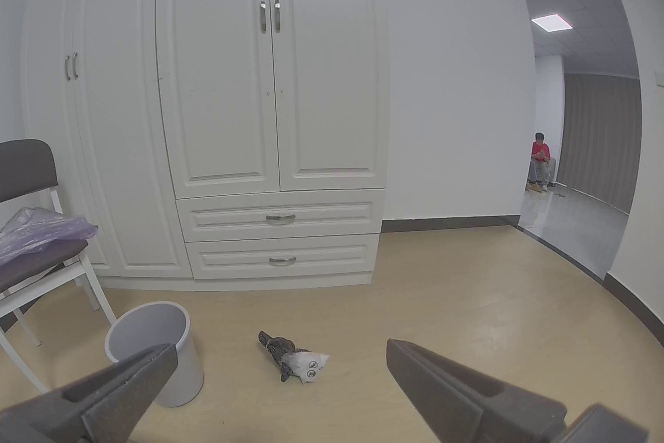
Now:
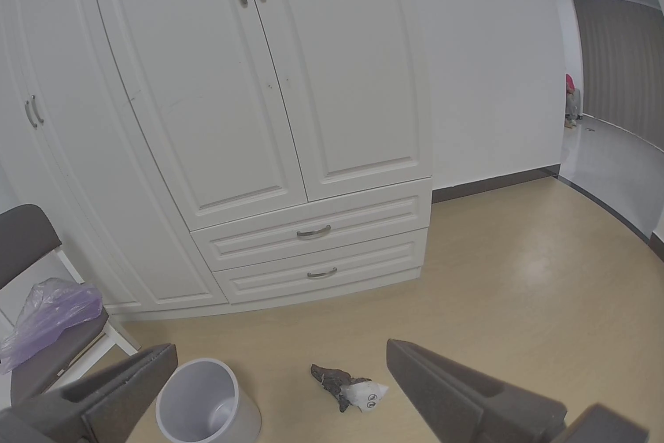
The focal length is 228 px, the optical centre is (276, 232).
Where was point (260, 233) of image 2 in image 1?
[235, 211]
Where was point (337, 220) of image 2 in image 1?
[301, 211]
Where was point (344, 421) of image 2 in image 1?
[284, 389]
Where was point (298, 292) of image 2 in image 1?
[259, 277]
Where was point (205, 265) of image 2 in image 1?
[181, 234]
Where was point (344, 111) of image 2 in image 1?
[319, 123]
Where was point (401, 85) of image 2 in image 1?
[367, 111]
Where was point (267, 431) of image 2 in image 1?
[208, 391]
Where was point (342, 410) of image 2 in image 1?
[283, 380]
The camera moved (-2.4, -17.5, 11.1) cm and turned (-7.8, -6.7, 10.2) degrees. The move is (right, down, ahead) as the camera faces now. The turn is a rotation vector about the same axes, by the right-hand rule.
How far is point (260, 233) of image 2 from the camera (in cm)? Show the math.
In image 1: (235, 211)
Lens distortion: small
Without the rotation = (235, 211) rotated by (7.8, 6.7, -10.2) degrees = (256, 185)
Shift in y = 185 - 233 = -48 px
Pixels from centre = 185 - 232 = -47 px
Depth = (focal length * move down - pixels from centre * move ahead) / shift = (228 * (-17.5) - (-47) * 11.1) / (-48) = (-3990 - (-521.7)) / (-48) = -3468.3 / (-48) = 72.3 cm
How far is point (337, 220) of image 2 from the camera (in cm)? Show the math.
In image 1: (301, 211)
Lens distortion: small
Without the rotation = (301, 211) rotated by (7.8, 6.7, -10.2) degrees = (322, 172)
Shift in y = 172 - 220 = -48 px
Pixels from centre = 172 - 232 = -60 px
Depth = (focal length * move down - pixels from centre * move ahead) / shift = (228 * (-17.5) - (-60) * 11.1) / (-48) = (-3990 - (-666)) / (-48) = -3324 / (-48) = 69.2 cm
